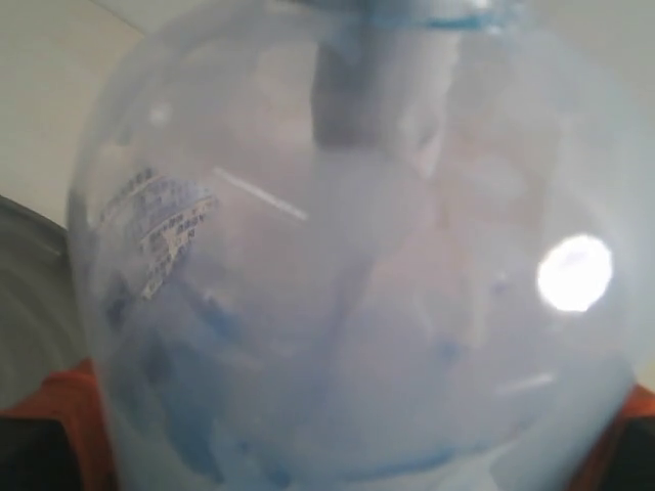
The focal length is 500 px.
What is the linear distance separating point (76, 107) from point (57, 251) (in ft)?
0.518

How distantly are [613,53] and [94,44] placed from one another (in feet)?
1.394

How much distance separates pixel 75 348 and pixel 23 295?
0.037 metres

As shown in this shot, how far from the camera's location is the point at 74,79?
398 millimetres

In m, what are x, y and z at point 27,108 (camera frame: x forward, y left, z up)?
(0.343, 0.201, 0.079)

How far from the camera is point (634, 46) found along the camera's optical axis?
1.183ft

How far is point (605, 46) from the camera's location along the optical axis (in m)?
0.367

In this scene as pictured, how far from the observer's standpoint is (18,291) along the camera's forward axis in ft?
0.760

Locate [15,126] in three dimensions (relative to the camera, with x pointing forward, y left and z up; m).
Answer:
(0.323, 0.197, 0.063)

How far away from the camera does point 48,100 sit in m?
0.360

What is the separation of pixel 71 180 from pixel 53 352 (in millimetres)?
126

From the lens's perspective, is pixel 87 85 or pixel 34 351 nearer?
pixel 34 351

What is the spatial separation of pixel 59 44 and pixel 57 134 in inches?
5.50

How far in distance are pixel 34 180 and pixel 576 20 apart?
1.234 ft

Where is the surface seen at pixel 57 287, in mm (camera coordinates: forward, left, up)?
(239, 126, -29)

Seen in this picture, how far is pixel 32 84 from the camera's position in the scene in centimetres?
36.7

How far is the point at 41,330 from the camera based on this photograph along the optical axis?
0.729 ft

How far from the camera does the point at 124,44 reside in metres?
0.481

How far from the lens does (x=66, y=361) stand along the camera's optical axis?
216mm
